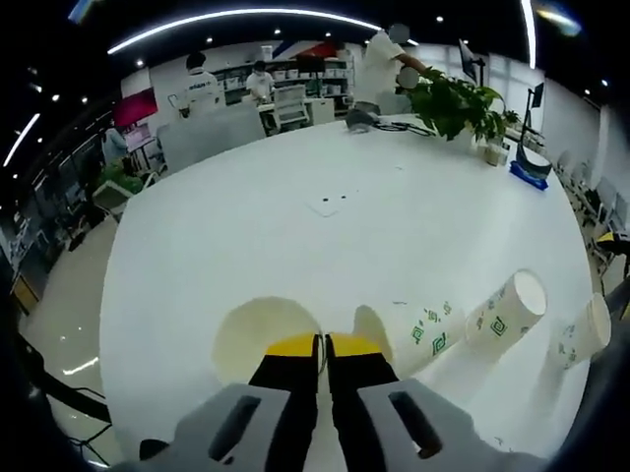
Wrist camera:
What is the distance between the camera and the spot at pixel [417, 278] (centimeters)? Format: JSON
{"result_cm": 23.5}
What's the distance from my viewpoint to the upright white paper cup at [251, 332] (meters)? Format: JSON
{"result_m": 0.124}
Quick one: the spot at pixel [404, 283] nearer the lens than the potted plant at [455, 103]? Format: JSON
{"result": true}
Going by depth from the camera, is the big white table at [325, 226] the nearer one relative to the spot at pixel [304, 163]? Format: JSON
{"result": true}
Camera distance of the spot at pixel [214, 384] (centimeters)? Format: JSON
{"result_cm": 15.0}
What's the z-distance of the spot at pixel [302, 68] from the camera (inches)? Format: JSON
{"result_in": 112.2}
